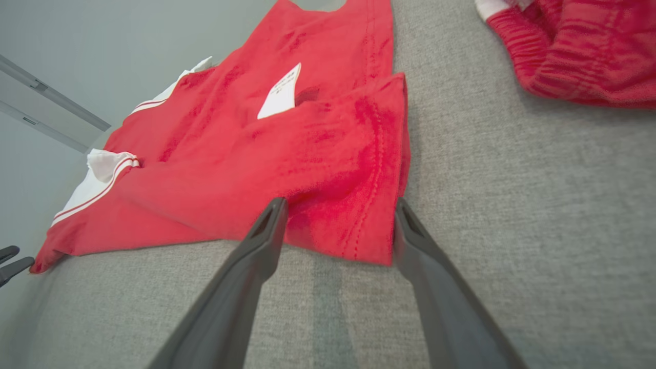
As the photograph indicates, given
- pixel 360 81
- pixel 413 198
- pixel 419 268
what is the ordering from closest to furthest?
pixel 419 268 < pixel 413 198 < pixel 360 81

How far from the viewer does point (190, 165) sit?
0.596 ft

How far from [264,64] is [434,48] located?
130 mm

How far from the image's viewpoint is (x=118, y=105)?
29.71 inches

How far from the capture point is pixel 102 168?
0.251 meters

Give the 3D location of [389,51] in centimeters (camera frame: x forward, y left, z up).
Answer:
(14.9, -3.7, 7.8)

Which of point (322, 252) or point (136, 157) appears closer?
point (322, 252)

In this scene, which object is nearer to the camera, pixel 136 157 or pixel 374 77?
pixel 374 77

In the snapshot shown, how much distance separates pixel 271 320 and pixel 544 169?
0.409 ft

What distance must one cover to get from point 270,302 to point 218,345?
0.213 ft

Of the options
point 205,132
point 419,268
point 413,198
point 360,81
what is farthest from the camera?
point 205,132

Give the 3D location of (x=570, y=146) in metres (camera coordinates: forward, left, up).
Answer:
(0.088, -0.087, 0.013)

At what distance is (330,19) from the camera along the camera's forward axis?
7.14 inches

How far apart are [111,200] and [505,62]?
0.998ft

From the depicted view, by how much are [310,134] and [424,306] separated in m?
0.086

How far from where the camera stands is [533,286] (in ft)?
0.253

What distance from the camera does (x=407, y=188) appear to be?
0.110 meters

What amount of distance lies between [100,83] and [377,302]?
0.946 m

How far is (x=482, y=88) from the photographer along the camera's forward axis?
4.52 inches

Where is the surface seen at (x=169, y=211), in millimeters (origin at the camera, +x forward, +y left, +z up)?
(164, 103, -19)

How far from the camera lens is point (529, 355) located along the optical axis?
0.071 m

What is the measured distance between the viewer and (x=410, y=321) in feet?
0.292

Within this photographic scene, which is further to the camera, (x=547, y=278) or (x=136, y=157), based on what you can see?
(x=136, y=157)
